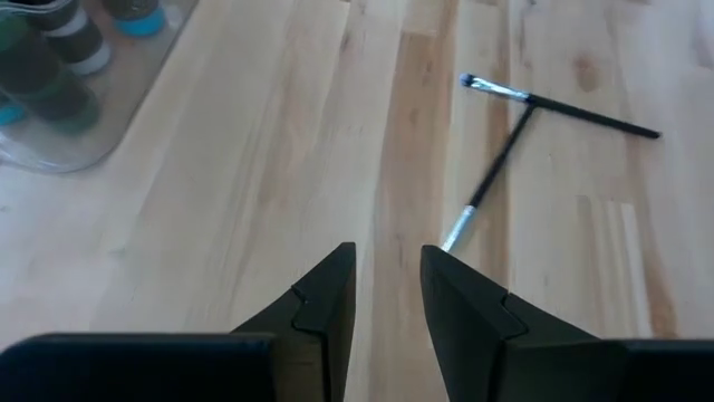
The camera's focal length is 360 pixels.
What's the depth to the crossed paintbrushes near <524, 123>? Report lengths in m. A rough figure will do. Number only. 0.26
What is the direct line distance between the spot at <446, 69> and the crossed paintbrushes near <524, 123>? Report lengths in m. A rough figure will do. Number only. 0.07
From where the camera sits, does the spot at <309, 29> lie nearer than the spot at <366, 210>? no
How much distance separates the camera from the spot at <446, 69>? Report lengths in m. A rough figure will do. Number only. 0.27
